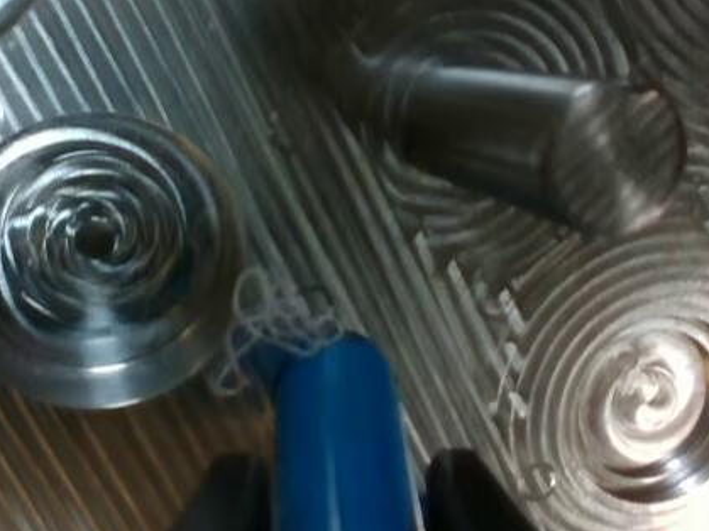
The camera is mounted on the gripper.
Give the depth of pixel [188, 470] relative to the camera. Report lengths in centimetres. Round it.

about 15 centimetres

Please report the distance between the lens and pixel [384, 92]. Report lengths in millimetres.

about 143 millimetres

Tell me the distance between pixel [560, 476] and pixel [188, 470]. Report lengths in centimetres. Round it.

about 6 centimetres

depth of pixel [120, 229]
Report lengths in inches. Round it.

about 6 inches

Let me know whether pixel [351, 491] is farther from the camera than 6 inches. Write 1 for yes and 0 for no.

0

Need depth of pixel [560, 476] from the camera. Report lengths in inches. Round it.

about 7 inches

